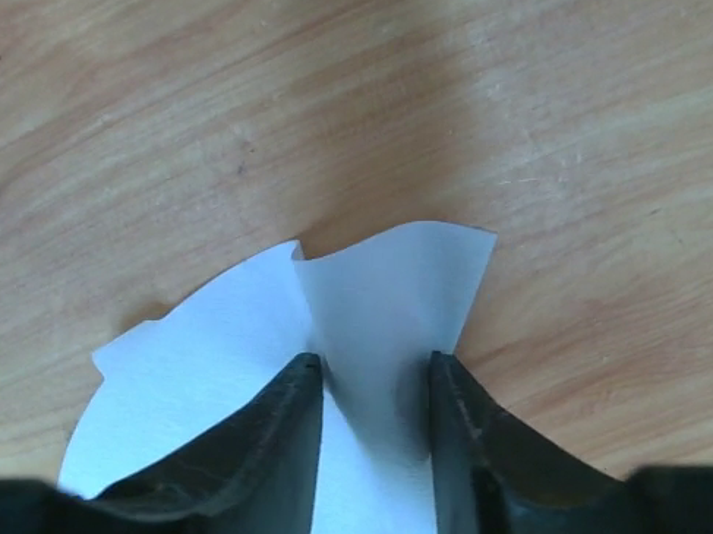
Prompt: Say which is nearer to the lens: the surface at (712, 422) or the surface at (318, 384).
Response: the surface at (318, 384)

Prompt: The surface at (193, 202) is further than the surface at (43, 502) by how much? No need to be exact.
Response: 103 mm

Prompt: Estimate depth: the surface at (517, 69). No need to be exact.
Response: 123 mm

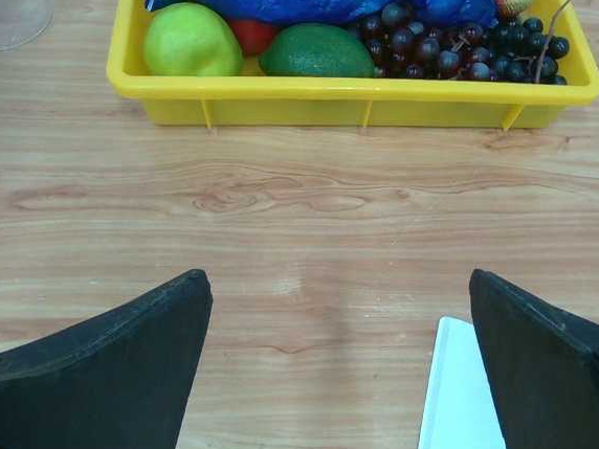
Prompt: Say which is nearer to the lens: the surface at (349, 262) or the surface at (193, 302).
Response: the surface at (193, 302)

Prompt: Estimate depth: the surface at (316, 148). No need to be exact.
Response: 370 mm

